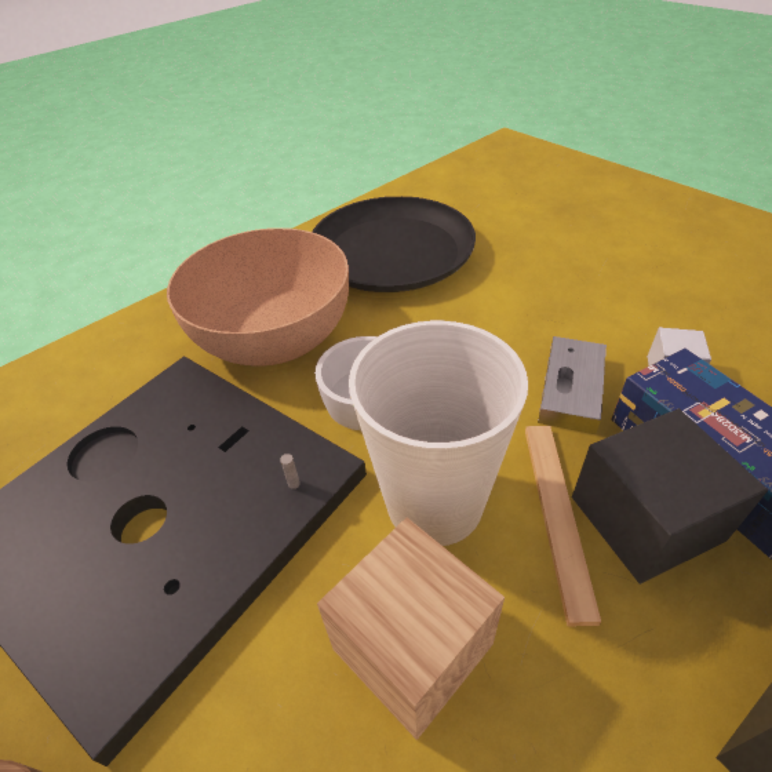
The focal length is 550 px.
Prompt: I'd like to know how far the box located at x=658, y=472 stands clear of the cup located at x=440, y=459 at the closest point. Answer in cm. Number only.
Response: 4.8

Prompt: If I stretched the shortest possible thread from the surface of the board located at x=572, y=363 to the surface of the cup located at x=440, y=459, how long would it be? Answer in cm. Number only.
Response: 6.5

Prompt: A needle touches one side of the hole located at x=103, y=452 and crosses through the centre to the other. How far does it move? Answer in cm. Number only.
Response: 4.5

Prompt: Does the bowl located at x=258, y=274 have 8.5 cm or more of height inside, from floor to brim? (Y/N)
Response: N.

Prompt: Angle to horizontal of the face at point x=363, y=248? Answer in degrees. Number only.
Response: 0

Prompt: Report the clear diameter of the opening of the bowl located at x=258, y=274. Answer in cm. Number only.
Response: 13.4

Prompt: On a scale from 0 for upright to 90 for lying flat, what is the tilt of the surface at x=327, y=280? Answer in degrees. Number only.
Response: 30

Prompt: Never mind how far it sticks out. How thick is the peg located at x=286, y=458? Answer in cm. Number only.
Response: 0.7

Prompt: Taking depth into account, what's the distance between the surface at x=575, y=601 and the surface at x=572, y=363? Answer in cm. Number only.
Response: 17.2

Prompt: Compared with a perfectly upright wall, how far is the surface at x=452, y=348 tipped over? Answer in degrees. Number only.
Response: 7

